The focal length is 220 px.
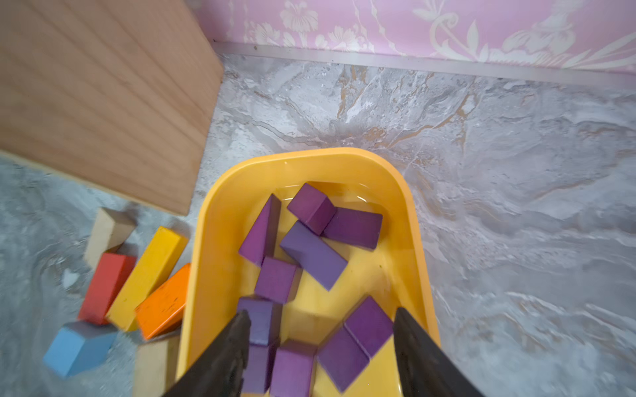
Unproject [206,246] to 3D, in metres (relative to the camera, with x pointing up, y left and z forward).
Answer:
(-0.038, 0.087, 0.173)

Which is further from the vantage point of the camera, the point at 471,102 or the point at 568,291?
the point at 471,102

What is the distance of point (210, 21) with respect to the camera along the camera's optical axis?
0.33 meters

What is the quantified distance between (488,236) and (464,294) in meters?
0.06

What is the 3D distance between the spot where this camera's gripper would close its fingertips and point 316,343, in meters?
0.12

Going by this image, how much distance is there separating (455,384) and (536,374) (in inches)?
7.55

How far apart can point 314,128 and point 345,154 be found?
10.1 centimetres

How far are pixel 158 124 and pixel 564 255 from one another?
0.38 meters

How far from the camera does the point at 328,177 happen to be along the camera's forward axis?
20.7 cm

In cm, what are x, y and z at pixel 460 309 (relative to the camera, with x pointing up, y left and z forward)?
(-9.2, -12.1, 19.0)

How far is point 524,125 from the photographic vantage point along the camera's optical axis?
233mm

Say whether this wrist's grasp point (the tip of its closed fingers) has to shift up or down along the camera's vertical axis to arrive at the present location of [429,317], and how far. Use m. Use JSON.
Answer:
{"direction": "down", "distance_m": 0.018}

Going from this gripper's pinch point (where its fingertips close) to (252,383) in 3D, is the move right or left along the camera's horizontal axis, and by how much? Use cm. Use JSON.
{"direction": "left", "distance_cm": 5.0}

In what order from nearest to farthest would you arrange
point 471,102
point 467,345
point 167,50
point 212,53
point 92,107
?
point 92,107, point 467,345, point 167,50, point 471,102, point 212,53

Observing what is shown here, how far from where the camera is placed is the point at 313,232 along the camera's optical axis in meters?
0.21

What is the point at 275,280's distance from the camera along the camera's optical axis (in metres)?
0.19

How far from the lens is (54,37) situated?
0.14m

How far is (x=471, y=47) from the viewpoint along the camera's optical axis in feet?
0.88

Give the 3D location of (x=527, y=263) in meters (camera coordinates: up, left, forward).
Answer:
(-0.056, -0.182, 0.194)

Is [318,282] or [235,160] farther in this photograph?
[235,160]

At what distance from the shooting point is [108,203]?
0.27 m

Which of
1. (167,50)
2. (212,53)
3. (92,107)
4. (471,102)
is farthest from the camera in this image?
(212,53)

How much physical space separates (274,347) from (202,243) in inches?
3.89

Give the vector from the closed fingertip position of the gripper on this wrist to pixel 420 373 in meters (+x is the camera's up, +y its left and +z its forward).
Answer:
(0.002, -0.029, -0.030)

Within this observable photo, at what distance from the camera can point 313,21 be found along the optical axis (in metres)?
0.29

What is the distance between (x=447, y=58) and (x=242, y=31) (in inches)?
11.35
